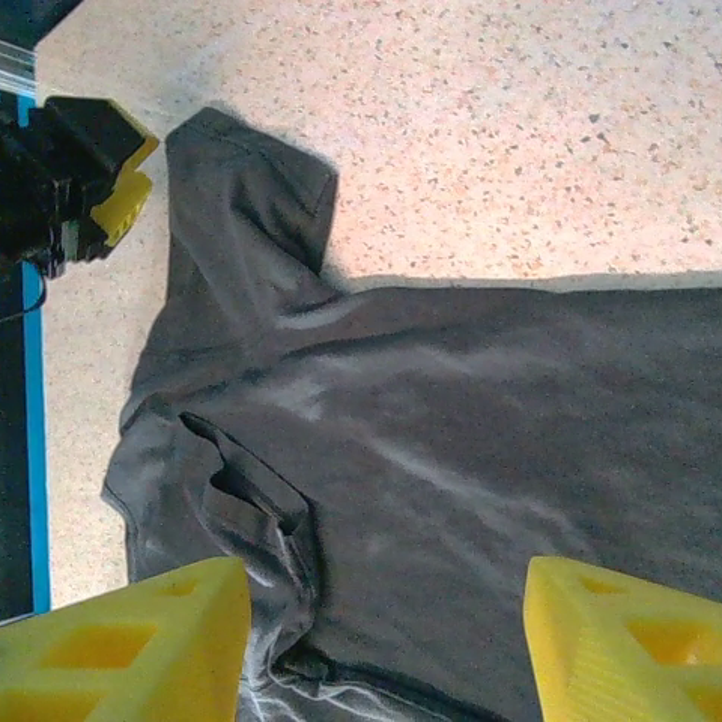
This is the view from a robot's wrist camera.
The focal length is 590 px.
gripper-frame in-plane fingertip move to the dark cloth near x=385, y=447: Right by 0.3 cm, down by 11.2 cm.
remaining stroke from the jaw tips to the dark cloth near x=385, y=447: 20.4 cm.
